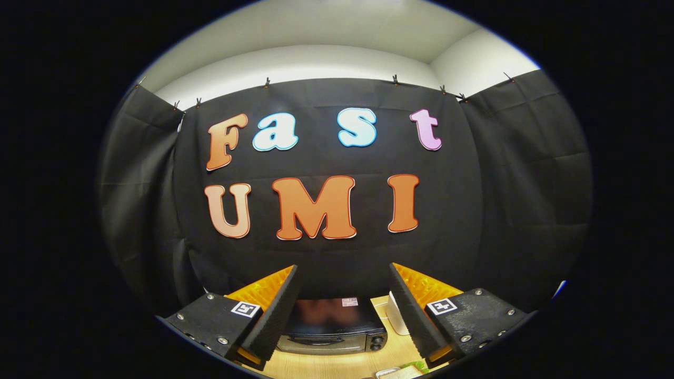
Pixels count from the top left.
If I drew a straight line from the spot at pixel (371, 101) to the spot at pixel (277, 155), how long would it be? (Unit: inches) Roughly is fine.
22 in
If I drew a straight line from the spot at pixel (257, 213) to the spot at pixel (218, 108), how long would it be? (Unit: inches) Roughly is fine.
30 in
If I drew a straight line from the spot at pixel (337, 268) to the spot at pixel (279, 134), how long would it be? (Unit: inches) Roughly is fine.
29 in
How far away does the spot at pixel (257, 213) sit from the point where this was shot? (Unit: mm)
674 mm
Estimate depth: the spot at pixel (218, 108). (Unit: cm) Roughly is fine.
67 cm
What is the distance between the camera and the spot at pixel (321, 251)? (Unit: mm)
689 mm
